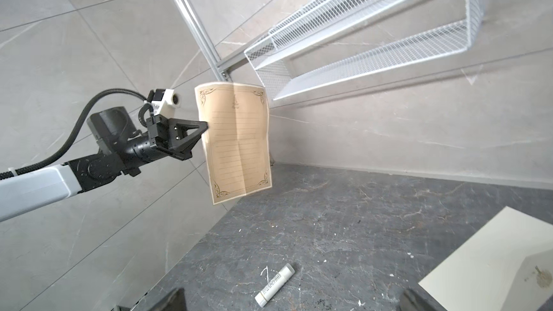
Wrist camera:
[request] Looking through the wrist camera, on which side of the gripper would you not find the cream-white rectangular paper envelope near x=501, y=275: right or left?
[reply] left
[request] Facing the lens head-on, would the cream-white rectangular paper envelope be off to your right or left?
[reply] left
